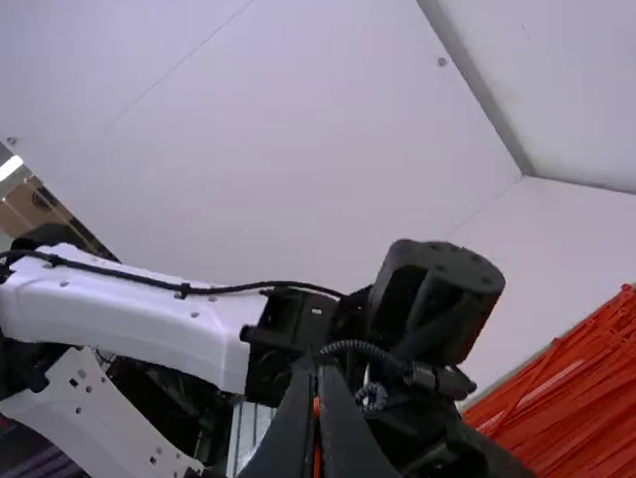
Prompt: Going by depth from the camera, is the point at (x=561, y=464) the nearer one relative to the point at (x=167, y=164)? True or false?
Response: true

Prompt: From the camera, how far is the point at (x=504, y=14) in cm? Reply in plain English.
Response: About 64.0 centimeters.

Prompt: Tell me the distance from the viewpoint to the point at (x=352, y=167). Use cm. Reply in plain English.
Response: I'd estimate 82.1 centimeters.

